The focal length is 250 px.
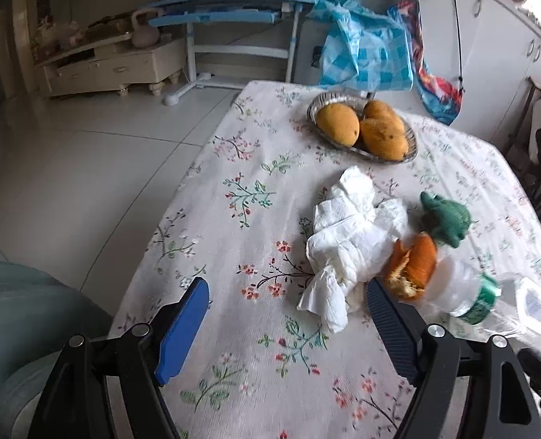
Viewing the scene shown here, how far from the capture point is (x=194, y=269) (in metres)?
0.161

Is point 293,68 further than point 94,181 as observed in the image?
Yes

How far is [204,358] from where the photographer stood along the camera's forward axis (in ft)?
0.417

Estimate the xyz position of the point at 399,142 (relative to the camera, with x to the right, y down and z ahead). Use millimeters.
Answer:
(139, -84, 232)

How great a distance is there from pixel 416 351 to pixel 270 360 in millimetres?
94

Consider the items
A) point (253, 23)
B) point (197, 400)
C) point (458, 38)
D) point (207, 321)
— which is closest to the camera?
point (197, 400)

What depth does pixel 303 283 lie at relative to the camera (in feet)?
0.540

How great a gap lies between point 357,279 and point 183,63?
1575 millimetres

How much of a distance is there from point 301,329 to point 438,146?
1.087ft

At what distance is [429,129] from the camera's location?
0.324 meters

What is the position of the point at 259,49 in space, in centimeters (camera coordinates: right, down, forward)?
(-7.4, -89.0, 107.0)

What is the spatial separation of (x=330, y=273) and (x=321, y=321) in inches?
1.29

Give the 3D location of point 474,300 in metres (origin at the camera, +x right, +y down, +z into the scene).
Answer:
(0.135, 0.056, 0.116)

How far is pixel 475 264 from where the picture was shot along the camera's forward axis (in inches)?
7.05

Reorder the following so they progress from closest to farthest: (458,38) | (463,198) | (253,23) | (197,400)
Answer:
(197,400), (463,198), (458,38), (253,23)

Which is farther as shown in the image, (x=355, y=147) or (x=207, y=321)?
(x=355, y=147)

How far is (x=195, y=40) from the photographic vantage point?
1.125 metres

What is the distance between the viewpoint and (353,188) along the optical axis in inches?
8.07

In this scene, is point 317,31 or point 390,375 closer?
point 390,375

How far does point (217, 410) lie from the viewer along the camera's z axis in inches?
4.21

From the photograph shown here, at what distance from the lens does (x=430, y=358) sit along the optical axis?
55 mm

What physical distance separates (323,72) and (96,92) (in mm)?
1640

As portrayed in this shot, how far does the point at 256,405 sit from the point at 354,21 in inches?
46.41
